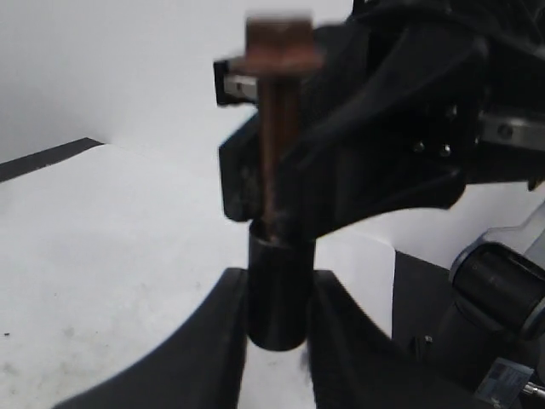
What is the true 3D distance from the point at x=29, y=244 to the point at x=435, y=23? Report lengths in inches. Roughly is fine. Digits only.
21

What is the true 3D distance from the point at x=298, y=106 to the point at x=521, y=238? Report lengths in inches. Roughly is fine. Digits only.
17

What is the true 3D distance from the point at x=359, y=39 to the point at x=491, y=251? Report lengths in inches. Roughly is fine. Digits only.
15

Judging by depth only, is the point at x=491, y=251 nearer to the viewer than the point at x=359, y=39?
no

